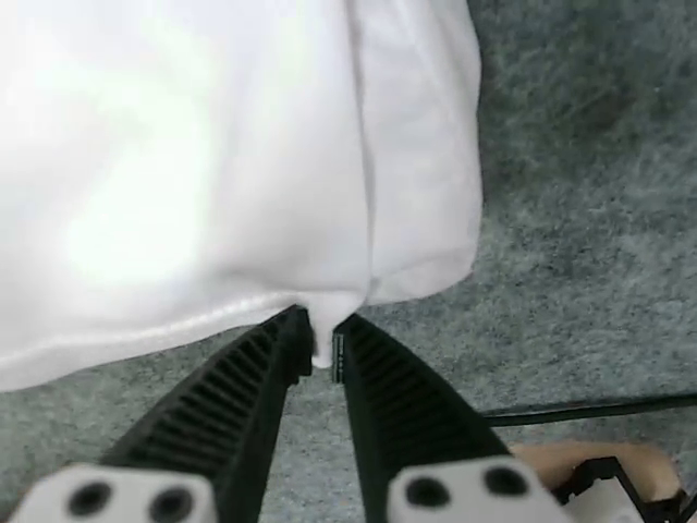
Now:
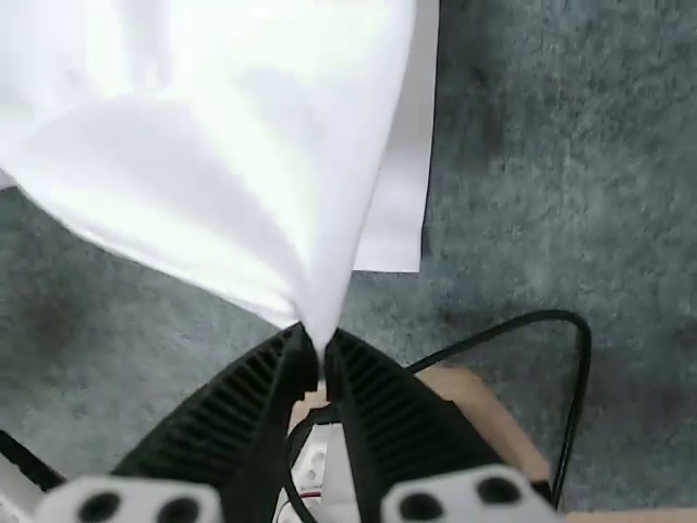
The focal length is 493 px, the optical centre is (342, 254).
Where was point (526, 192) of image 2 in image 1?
out of view
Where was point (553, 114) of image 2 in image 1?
out of view
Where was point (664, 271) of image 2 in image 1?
out of view
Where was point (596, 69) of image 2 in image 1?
out of view
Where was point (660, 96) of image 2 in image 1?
out of view
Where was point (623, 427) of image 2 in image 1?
out of view
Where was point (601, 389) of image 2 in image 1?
out of view
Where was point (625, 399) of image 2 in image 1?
out of view
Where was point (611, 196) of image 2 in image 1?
out of view
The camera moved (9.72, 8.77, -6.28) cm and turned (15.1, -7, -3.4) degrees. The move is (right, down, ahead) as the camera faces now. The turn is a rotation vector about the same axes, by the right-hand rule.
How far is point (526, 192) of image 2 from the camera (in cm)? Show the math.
Same point in image 1: out of view, so can't triangulate
Estimated depth ≈ 19.4 cm
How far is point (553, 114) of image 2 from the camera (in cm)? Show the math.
Same point in image 1: out of view, so can't triangulate
Estimated depth ≈ 18.2 cm
